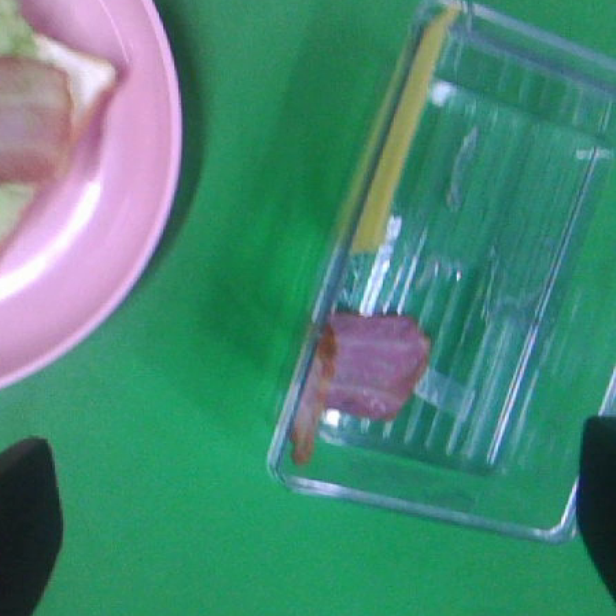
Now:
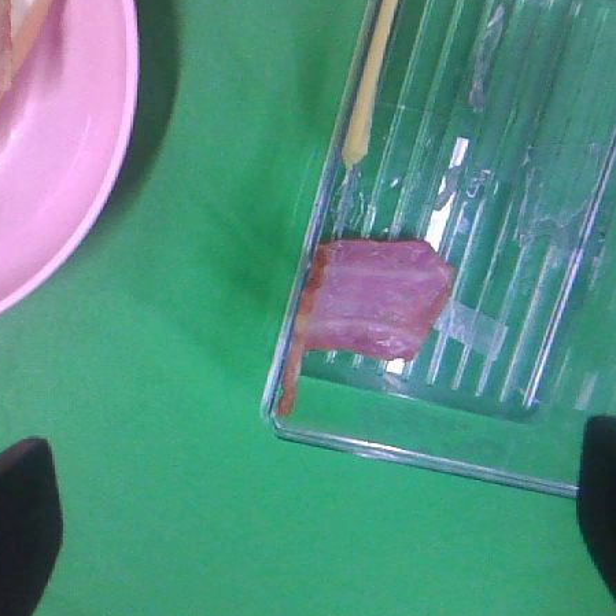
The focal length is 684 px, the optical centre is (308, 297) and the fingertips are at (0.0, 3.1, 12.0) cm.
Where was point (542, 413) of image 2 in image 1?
[503, 469]
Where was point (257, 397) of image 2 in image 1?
[255, 449]
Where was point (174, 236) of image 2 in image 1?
[187, 308]
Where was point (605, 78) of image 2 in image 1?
[557, 188]
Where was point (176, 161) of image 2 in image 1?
[194, 241]
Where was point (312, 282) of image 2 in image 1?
[322, 349]
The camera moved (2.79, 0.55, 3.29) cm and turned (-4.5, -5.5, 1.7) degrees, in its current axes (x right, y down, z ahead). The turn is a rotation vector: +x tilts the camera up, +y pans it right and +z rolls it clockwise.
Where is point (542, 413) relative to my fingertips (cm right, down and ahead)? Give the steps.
Same point in image 1: (503, 469)
Lens distortion: small
Without the rotation = (503, 469) rotated by (4.5, 5.5, -1.7) degrees = (577, 411)
Parallax in x = 577 - 542 = 35 px
Pixels from centre = 577 - 308 = 269 px
Depth = (focal length · move right - pixels from centre · move ahead) / parallax = (684 · 2.79 - 269 · 3.29) / 35 = (1908.36 - 885.01) / 35 = 1023.35 / 35 = 29.2 cm
Right of the camera = (x - centre x) · depth / focal length = (542 - 308) · 29.2 / 684 = 10.0 cm
Down from the camera = (y - centre y) · depth / focal length = (413 - 297) · 29.2 / 684 = 5.0 cm
Offset = (right, down, depth) - fingertips = (10.0, 5.0, 29.2) - (0.0, 3.1, 12.0) = (10.0, 1.9, 17.2) cm
Is that point where the fingertips would close? no
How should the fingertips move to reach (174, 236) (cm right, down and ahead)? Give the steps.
Same point in image 1: (187, 308)
Lens distortion: small
Without the rotation = (187, 308) rotated by (4.5, 5.5, -1.7) degrees = (253, 257)
Parallax in x = 253 - 174 = 79 px
Pixels from centre = 253 - 308 = -55 px
Depth = (focal length · move right - pixels from centre · move ahead) / parallax = (684 · 2.79 - (-55) · 3.29) / 79 = (1908.36 - (-180.95)) / 79 = 2089.31 / 79 = 26.4 cm
Right of the camera = (x - centre x) · depth / focal length = (174 - 308) · 26.4 / 684 = -5.2 cm
Down from the camera = (y - centre y) · depth / focal length = (236 - 297) · 26.4 / 684 = -2.4 cm
Offset = (right, down, depth) - fingertips = (-5.2, -2.4, 26.4) - (0.0, 3.1, 12.0) = (-5.2, -5.5, 14.4) cm
Is that point where the fingertips would close? no
